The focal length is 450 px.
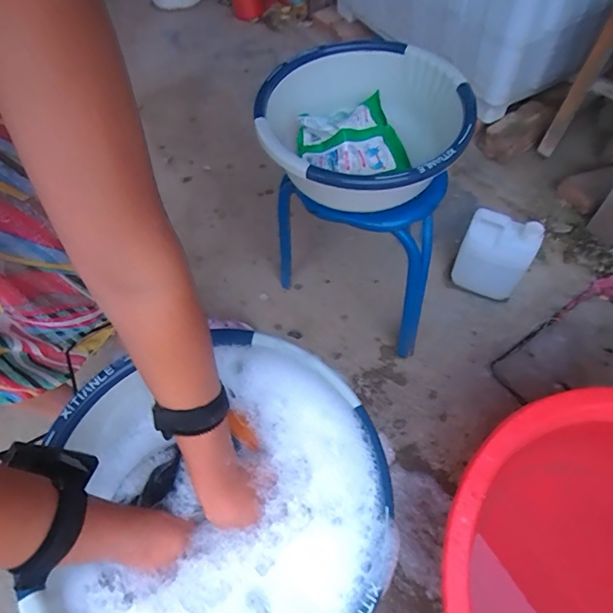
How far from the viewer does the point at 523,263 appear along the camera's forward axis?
0.998 meters

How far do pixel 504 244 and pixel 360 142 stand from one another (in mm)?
437

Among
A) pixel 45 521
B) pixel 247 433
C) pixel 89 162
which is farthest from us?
pixel 247 433

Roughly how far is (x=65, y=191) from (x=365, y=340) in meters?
0.926

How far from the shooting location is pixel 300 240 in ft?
4.216

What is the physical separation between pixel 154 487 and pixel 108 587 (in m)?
0.090

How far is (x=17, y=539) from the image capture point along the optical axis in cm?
27.7

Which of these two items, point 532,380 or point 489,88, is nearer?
point 532,380

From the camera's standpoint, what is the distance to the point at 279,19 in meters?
1.945

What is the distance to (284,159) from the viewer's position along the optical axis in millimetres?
661

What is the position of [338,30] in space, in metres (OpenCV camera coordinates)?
(0.126, -1.101, 1.787)

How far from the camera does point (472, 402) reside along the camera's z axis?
102.7 cm

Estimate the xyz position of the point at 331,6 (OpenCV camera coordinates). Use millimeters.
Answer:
(100, -1196, 1785)

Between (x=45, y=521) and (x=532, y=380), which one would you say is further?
(x=532, y=380)

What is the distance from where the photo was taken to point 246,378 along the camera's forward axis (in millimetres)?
488

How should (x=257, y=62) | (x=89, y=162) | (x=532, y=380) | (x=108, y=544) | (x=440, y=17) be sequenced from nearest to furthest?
(x=89, y=162) → (x=108, y=544) → (x=532, y=380) → (x=440, y=17) → (x=257, y=62)

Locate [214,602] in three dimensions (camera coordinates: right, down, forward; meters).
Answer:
(-0.082, 0.262, 0.396)

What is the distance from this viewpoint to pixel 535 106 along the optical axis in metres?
1.337

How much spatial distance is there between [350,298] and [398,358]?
20.5 cm

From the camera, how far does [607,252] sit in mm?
1157

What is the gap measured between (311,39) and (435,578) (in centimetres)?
190.9

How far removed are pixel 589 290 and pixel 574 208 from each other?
0.234 meters

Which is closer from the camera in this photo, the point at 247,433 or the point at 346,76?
the point at 247,433
